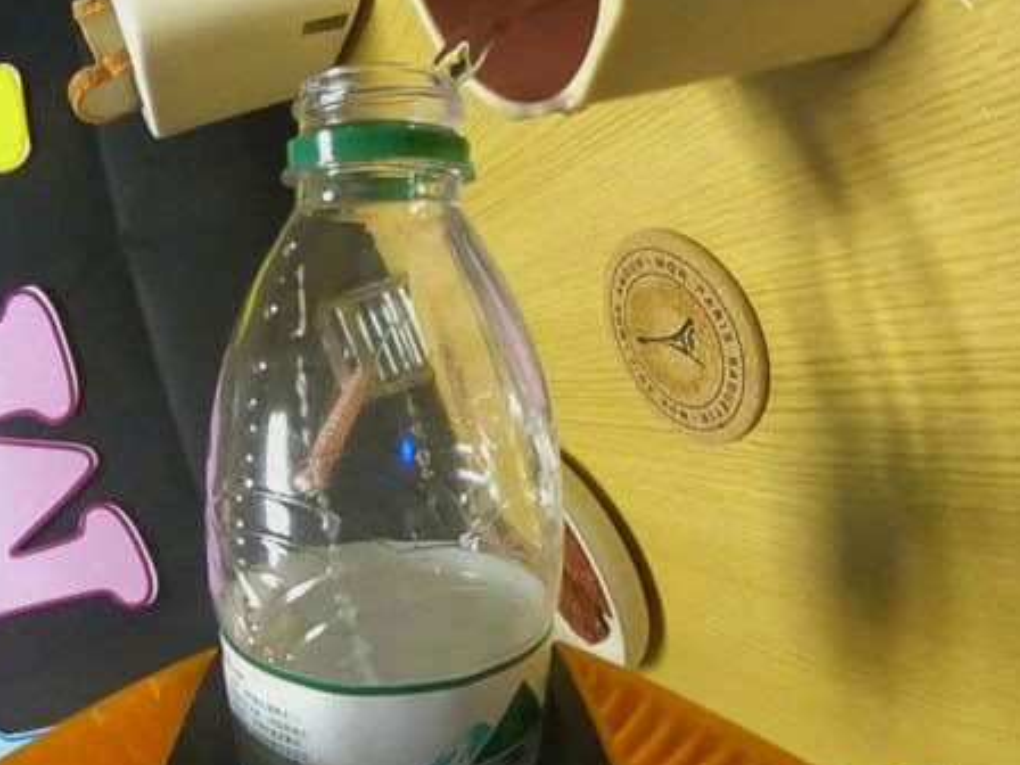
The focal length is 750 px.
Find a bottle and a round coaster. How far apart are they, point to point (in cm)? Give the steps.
Bottle: at (383, 454), depth ≈ 10.2 cm
Round coaster: at (686, 333), depth ≈ 27.3 cm
Difference across the image ≈ 11.4 cm
Depth difference = 27.3 − 10.2 = 17.1 cm
Total distance = √(difference across the image² + depth difference²) = √(11.4² + 17.1²) = 20.6 cm
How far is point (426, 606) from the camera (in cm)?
10.1
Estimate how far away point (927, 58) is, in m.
0.133
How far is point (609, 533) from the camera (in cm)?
37.2
